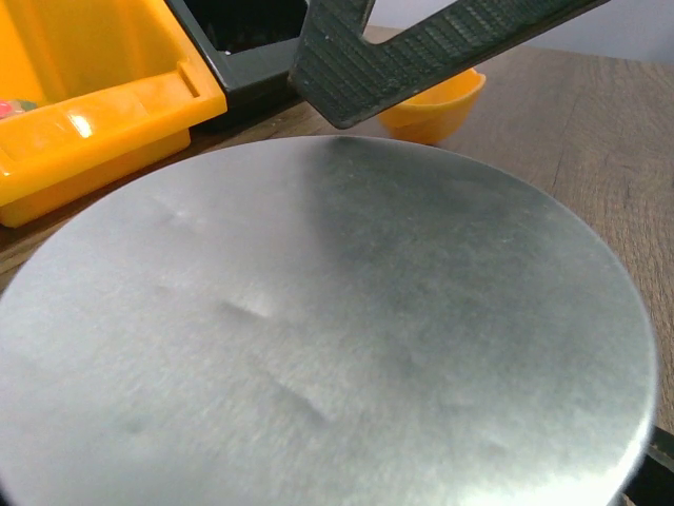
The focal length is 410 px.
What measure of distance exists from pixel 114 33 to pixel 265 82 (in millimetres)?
83

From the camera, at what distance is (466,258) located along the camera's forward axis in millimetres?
74

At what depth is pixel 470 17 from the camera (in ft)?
0.224

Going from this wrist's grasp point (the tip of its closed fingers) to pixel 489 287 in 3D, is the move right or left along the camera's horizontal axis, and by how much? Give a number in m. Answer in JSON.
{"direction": "right", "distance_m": 0.024}

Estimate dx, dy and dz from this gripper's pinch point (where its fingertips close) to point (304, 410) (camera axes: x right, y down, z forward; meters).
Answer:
(-0.005, -0.015, -0.042)

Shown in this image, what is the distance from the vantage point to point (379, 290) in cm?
6.9

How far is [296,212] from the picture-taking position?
0.272 feet

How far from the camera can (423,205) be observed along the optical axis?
0.085 metres

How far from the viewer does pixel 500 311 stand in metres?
0.065

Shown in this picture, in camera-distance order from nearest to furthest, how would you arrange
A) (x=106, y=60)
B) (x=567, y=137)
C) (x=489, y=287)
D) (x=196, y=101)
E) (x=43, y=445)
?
(x=43, y=445) → (x=489, y=287) → (x=196, y=101) → (x=106, y=60) → (x=567, y=137)

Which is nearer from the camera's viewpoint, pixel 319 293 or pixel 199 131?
pixel 319 293

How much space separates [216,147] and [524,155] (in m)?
0.180

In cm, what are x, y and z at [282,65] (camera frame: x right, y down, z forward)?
(-3.6, -11.6, 24.9)

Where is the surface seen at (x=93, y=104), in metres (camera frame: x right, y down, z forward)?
(-0.108, -0.066, 0.178)

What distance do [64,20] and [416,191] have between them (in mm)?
261

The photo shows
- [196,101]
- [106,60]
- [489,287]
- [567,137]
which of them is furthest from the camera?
[567,137]

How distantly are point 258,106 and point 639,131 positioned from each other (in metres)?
0.254

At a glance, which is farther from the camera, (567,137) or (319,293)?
(567,137)

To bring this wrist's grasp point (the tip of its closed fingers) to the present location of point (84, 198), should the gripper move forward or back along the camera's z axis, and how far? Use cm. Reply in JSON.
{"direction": "forward", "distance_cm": 9.5}

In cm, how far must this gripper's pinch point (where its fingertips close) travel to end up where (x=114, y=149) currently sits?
15.7

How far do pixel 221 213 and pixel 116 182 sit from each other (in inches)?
5.99

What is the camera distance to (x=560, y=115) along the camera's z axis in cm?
28.9

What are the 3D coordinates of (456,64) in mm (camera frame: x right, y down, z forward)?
(20, -34, 73)

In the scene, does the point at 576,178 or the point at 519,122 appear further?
the point at 519,122

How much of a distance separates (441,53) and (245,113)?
8.28 inches

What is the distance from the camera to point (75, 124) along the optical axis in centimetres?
17.1

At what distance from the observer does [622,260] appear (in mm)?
168
